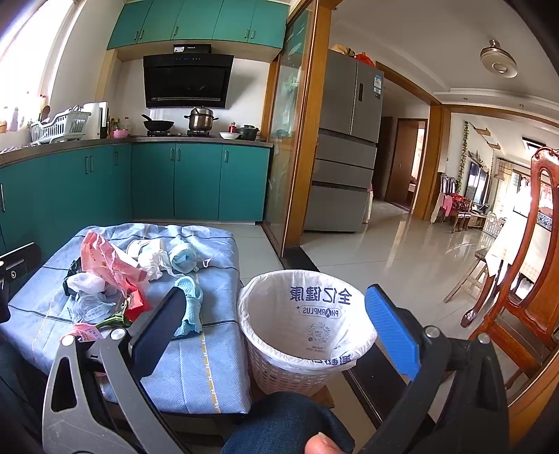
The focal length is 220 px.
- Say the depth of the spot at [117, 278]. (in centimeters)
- 27.6 cm
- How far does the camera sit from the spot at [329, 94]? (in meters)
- 1.646 m
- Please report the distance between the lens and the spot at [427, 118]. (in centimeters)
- 322.3 cm
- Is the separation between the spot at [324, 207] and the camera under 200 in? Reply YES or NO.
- YES
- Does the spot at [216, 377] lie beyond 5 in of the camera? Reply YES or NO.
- YES
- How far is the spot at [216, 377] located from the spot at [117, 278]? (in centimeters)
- 22.2 cm
